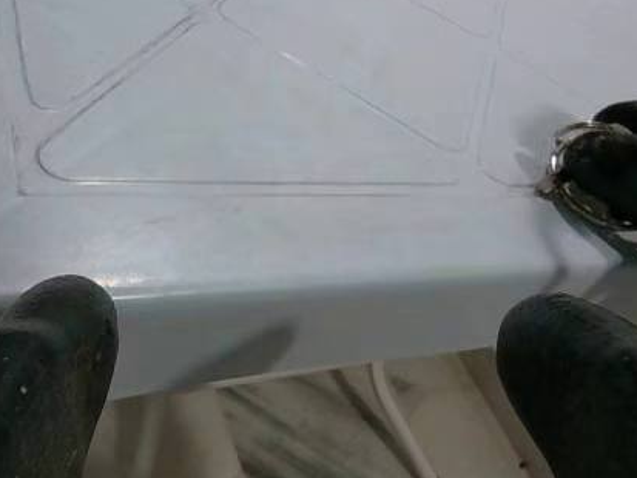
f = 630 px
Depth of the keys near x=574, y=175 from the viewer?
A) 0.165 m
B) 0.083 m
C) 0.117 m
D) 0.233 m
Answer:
D)
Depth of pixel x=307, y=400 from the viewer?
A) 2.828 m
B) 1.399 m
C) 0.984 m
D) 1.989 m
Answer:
C)
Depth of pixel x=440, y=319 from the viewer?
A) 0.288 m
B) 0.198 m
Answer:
B)
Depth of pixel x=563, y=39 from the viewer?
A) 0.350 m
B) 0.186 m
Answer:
A)
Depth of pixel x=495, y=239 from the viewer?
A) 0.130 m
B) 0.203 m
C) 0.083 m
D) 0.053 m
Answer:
B)
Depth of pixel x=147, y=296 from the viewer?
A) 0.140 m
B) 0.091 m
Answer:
A)
